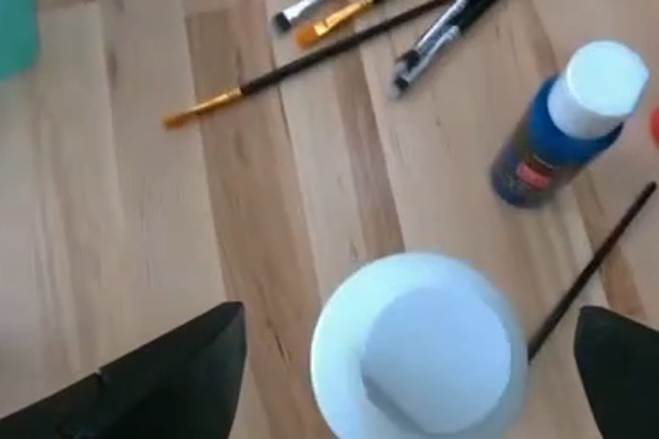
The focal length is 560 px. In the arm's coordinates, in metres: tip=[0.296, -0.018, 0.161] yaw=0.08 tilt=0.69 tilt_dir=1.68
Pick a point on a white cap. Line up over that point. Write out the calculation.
White cap: pixel (422, 358)
Where the gripper would land: (415, 342)
Error right in the image ≈ 0.001 m
Error up in the image ≈ -0.003 m
Image right, in the arm's axes = (cos(yaw), sin(yaw)) = (cos(0.08), sin(0.08)) = (0.997, 0.080)
Image up, in the arm's axes = (-sin(yaw), cos(yaw)) = (-0.080, 0.997)
Move = error right × image right + error up × image up = 0.001 × (0.997, 0.080) + (-0.003) × (-0.080, 0.997) = (0.001, -0.003) m
New position = tip + move = (0.296, -0.018) + (0.001, -0.003) = (0.297, -0.021) m
Distance to move = √(0.001² + (-0.003)²) = 0.003 m
Lined up to begin with (within 0.02 m)? 0.003 < 0.02, so yes
